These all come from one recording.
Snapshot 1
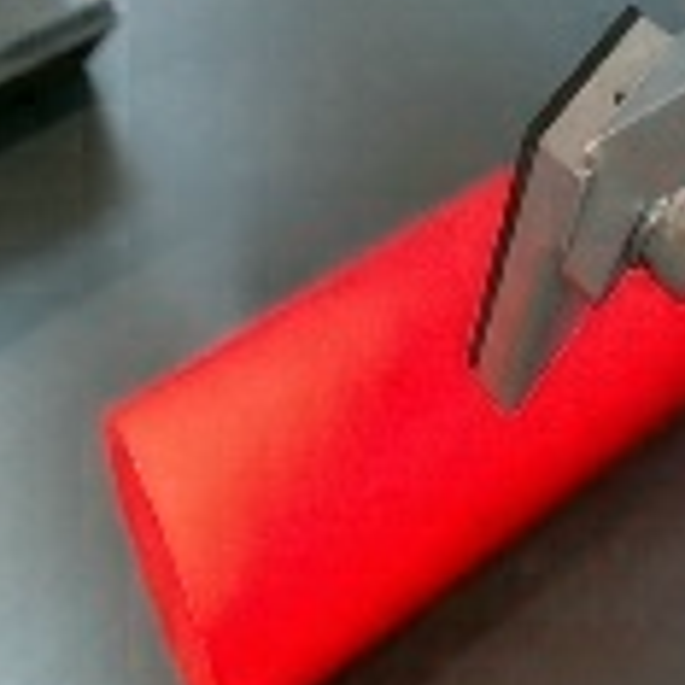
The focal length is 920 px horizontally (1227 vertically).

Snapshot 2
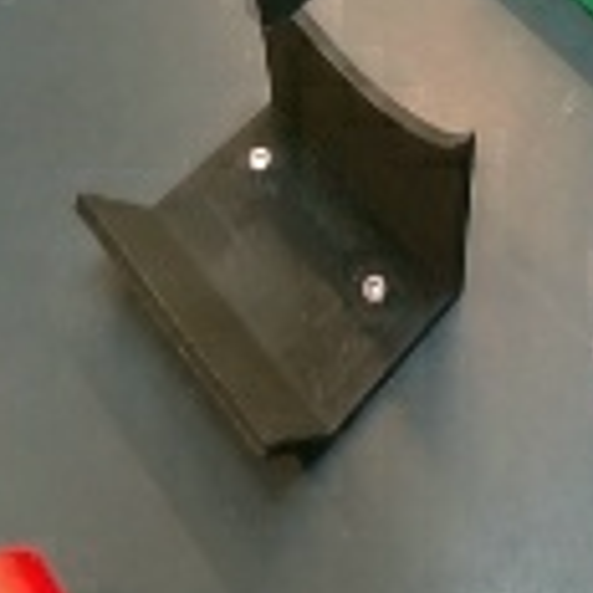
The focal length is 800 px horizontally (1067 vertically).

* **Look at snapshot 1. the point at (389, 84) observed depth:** 255 mm.
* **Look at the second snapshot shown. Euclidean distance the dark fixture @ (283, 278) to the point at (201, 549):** 91 mm.
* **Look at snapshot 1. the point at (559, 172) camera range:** 119 mm.
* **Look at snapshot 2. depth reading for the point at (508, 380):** 317 mm.
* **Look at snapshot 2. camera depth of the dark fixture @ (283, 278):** 343 mm.
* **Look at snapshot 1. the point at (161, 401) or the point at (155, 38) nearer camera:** The point at (161, 401).
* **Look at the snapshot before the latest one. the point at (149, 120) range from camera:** 242 mm.
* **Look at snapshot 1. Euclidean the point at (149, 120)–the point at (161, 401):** 103 mm.
